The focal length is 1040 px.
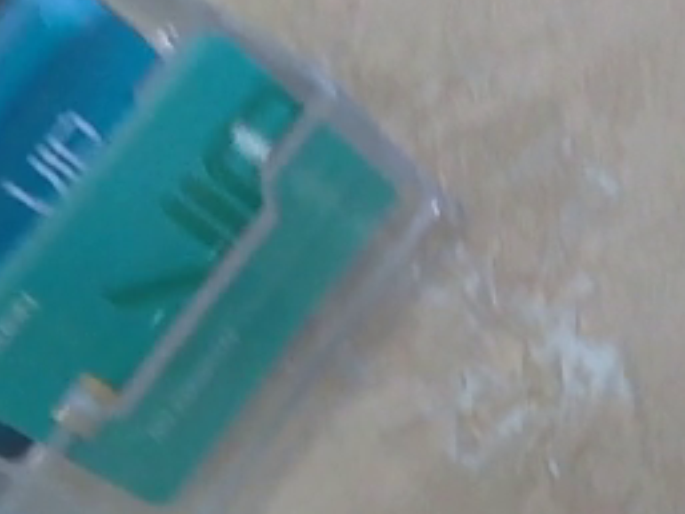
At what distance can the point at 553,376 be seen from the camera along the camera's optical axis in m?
0.218

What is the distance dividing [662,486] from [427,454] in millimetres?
50

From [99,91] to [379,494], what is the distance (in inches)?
4.04

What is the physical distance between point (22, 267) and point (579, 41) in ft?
0.441

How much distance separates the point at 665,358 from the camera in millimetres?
211

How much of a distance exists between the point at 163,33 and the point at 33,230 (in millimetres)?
63

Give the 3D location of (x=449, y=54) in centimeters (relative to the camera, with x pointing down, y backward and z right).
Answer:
(-5.1, -26.0, 2.7)

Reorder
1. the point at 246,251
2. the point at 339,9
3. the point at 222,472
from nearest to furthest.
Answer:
the point at 246,251
the point at 222,472
the point at 339,9

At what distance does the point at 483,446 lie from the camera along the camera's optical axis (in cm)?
21.8

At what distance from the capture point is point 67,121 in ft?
0.744

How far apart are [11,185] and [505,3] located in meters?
0.123

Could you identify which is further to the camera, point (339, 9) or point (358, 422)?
point (339, 9)

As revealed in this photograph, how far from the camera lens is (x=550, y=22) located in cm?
25.2

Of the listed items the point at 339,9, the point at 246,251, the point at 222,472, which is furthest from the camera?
the point at 339,9

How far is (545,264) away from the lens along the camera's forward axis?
0.229m

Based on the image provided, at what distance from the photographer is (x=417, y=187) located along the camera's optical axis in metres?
0.242

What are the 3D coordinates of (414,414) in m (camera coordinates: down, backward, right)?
(0.034, -0.227, 0.016)

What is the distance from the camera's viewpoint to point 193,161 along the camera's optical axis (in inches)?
8.66

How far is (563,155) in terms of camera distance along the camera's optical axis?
0.237 m

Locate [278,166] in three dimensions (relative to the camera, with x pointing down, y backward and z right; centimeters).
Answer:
(-1.8, -21.6, -1.2)

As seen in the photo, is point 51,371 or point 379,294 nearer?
point 51,371

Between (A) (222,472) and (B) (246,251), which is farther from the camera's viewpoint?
(A) (222,472)

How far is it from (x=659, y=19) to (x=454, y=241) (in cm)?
7.4
